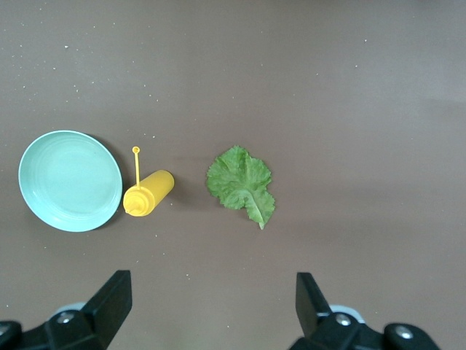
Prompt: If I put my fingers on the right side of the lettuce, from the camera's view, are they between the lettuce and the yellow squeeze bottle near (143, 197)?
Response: no

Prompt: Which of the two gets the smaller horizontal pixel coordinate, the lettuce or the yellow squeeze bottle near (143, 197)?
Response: the yellow squeeze bottle

